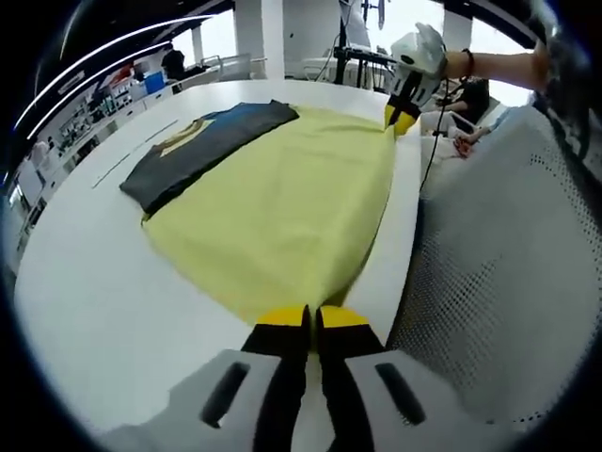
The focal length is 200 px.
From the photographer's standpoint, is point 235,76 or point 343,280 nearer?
point 343,280

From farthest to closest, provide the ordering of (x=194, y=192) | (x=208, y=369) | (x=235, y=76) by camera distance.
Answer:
1. (x=235, y=76)
2. (x=194, y=192)
3. (x=208, y=369)

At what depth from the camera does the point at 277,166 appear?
0.229 meters

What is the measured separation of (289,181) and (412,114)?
0.800ft

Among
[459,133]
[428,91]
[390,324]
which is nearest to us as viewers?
[390,324]

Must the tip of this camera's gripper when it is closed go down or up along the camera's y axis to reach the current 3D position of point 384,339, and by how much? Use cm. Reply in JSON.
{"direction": "down", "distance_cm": 3.0}

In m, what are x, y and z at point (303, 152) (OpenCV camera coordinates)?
(-0.008, -0.091, 0.250)

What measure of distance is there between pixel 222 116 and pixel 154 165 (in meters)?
0.190

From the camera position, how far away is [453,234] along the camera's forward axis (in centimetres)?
14.0

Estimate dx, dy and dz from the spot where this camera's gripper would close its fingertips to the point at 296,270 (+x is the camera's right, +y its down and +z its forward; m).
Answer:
(-0.007, -0.014, 0.019)

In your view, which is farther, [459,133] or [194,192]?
[459,133]

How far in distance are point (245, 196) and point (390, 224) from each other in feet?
0.479

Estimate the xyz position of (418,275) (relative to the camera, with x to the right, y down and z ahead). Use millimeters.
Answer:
(95, 47, 151)

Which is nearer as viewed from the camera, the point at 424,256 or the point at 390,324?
the point at 390,324

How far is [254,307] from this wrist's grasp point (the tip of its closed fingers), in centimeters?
3.7

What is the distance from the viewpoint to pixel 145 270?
5.32 inches

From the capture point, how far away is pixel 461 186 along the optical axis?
0.503 feet

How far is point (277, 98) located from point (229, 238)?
43.5cm

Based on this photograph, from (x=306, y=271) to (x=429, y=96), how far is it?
322 millimetres

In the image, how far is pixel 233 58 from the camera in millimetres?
2004

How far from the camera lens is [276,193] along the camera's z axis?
7.78 inches

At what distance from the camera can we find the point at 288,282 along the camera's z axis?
0.447ft

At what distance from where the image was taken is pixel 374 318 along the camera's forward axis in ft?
0.396

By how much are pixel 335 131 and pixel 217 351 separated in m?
0.319

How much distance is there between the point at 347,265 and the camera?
14.5 centimetres

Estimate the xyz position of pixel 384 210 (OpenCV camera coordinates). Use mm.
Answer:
(73, -11, 186)

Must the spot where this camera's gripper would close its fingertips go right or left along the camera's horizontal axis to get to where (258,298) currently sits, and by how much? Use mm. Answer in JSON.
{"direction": "left", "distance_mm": 33}
